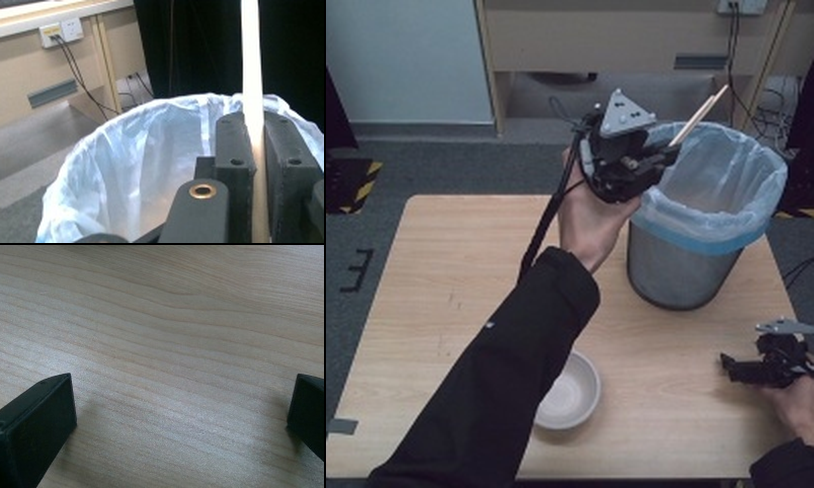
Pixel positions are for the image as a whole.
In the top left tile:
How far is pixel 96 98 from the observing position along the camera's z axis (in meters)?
1.703

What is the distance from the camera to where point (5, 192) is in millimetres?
1608

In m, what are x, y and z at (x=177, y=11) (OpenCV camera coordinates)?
(0.069, -0.460, 1.363)

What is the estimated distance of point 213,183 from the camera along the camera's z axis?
7.2 cm

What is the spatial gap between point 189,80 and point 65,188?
131.0 centimetres

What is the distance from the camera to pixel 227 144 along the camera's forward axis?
85 millimetres

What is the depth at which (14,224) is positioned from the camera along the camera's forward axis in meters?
1.433

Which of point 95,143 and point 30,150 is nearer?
point 95,143

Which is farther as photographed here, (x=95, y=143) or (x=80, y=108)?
(x=80, y=108)

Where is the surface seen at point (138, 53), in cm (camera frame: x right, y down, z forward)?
(-11.4, -35.9, 175.4)

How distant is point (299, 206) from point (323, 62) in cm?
119.5

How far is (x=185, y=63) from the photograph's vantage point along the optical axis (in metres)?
1.490

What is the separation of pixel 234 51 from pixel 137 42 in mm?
562

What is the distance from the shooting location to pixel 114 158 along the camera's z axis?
33.7 centimetres

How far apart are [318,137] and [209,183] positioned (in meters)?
0.241

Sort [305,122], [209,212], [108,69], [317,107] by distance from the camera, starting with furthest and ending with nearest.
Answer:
1. [108,69]
2. [317,107]
3. [305,122]
4. [209,212]

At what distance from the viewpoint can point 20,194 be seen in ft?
5.187
